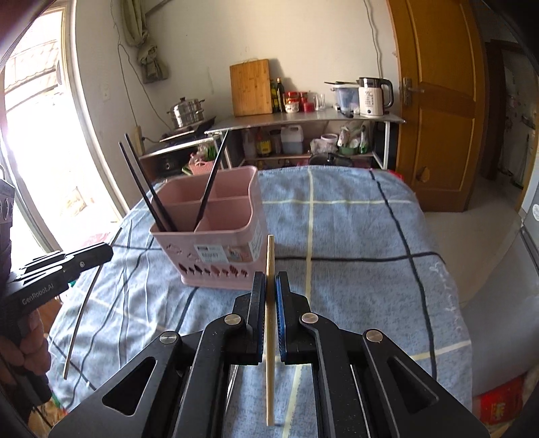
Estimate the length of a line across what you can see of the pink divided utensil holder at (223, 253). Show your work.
Physical size ≈ 17.0 cm
Edges: (200, 174), (217, 288)
Size in pixels = sqrt((217 - 200)^2 + (288 - 174)^2) = 115 px
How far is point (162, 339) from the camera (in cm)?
6.2
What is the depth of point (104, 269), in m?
0.360
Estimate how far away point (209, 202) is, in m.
0.254
